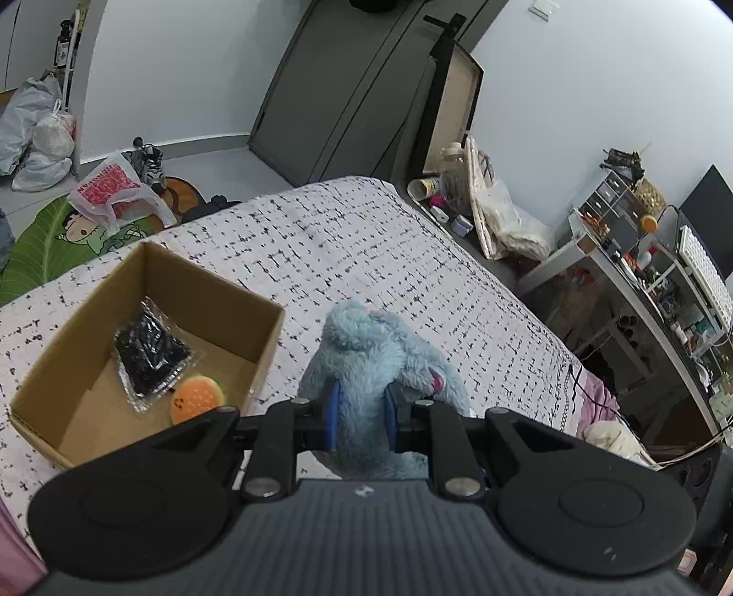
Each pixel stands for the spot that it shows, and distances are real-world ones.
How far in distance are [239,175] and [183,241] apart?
117.4 centimetres

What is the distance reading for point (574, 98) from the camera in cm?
82.6

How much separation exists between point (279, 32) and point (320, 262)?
1357 mm

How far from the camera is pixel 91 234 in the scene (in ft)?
2.65

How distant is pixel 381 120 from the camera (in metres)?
1.23

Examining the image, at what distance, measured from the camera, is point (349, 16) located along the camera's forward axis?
105.9cm

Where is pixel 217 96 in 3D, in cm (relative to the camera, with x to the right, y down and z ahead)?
(-64.5, -92.3, 120.1)

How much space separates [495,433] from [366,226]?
572mm

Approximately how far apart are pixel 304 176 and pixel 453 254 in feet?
3.45

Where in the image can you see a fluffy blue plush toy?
[367, 353]

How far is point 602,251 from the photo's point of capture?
0.62 metres

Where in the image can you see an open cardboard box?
(257, 339)

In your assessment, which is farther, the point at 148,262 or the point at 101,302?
the point at 148,262

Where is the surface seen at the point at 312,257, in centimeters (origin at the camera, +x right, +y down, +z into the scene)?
(-7.6, -7.2, 50.6)

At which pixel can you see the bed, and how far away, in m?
[367,239], 0.603 m

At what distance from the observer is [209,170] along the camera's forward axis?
132.5cm

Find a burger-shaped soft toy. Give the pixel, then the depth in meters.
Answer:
(198, 398), 0.258 meters

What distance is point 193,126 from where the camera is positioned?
4.031 feet

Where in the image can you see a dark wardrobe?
(348, 92)

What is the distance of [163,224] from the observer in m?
0.97

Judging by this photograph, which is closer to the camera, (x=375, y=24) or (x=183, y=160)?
(x=375, y=24)

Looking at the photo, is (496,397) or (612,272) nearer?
(496,397)
